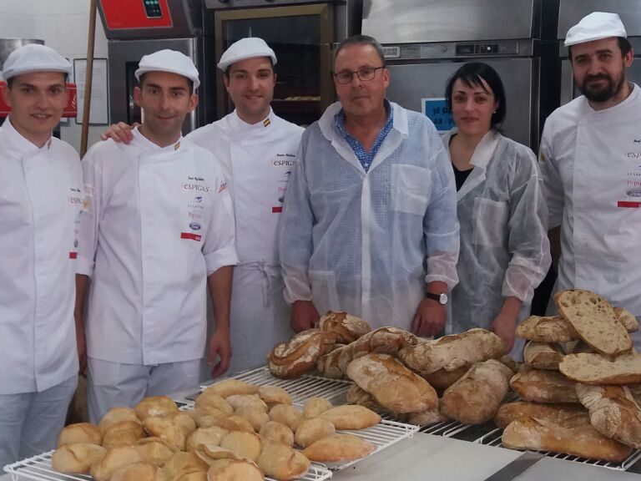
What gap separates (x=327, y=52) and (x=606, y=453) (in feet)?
8.56

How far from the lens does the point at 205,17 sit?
13.3 ft

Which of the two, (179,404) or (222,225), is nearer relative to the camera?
(179,404)

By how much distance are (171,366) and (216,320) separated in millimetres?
229

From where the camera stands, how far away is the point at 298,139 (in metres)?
2.93

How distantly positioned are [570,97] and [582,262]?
0.69 metres

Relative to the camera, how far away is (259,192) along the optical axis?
9.36ft

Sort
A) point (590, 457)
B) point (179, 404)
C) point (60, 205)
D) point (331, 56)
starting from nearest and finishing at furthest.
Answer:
1. point (590, 457)
2. point (179, 404)
3. point (60, 205)
4. point (331, 56)

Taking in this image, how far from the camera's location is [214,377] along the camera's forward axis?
2.77m

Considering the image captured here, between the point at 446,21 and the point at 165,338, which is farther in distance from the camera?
the point at 446,21

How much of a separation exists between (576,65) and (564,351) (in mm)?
1460

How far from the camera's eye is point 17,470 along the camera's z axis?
4.06ft

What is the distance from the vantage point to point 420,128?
2663 mm

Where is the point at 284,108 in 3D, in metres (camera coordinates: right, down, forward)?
(-0.16, -0.60, 3.84)

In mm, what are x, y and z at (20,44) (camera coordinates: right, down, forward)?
(-1149, -750, 3267)

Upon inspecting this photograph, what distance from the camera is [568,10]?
3.10 meters

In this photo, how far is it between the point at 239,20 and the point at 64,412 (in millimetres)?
2130

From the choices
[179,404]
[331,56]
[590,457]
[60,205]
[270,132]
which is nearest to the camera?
[590,457]

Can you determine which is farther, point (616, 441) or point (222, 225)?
point (222, 225)

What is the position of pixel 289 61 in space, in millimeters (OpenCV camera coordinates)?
(-140, -803, 3792)

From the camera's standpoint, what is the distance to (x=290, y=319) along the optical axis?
9.62ft

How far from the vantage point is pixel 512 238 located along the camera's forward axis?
2.78 metres

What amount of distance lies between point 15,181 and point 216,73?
1.99 metres
